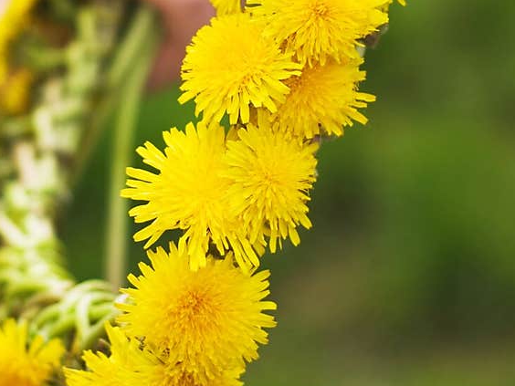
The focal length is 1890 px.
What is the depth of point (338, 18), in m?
0.451
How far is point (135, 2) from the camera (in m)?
0.627
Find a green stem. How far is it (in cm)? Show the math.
Pixel: (127, 133)
Edge pixels: (112, 288), (143, 5)
Size in the image = sqrt((143 - 112)^2 + (288 - 5)^2) = 285 px
Actual size ≈ 9.0 cm
Depth = focal length * actual size / size in the image = 1890 * 9.0 / 285 = 59.7 cm
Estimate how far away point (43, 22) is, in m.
0.611
